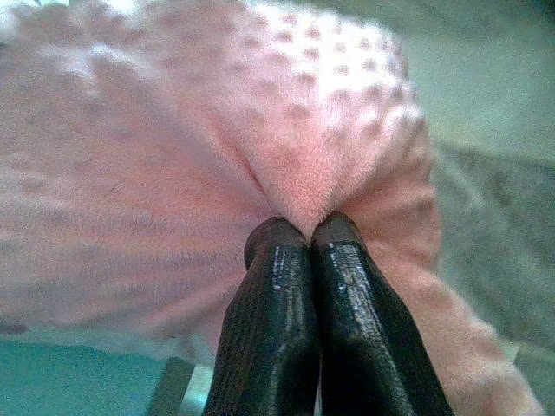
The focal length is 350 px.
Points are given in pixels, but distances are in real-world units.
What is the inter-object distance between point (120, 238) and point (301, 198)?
59mm

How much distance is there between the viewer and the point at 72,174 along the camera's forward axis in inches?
4.74

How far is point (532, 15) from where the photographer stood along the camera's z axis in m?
0.827

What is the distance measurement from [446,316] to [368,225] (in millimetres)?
34

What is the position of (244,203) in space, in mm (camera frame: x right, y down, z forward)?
(-10, -1, 105)

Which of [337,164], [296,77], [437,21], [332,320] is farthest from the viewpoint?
[437,21]

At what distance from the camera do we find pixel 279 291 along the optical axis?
61mm

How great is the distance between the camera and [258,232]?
8.5 cm

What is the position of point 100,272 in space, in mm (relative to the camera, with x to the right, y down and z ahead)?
(-54, 21, 108)

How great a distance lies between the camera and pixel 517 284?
0.478 meters

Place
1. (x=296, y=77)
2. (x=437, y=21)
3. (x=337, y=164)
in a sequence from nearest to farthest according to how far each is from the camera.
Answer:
1. (x=337, y=164)
2. (x=296, y=77)
3. (x=437, y=21)

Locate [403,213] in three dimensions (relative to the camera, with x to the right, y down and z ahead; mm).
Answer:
(42, 3, 115)

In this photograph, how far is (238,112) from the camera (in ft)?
0.368

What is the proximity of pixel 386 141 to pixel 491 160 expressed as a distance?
0.581m

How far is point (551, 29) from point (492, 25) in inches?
4.86

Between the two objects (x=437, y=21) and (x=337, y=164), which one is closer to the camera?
(x=337, y=164)

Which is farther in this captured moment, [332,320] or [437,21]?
[437,21]

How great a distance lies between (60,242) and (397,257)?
106mm

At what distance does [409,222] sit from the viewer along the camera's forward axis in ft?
0.385

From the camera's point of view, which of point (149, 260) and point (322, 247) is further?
point (149, 260)

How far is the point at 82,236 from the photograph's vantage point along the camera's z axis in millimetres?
110

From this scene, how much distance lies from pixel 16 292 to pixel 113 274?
31 millimetres

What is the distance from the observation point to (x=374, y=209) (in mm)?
108
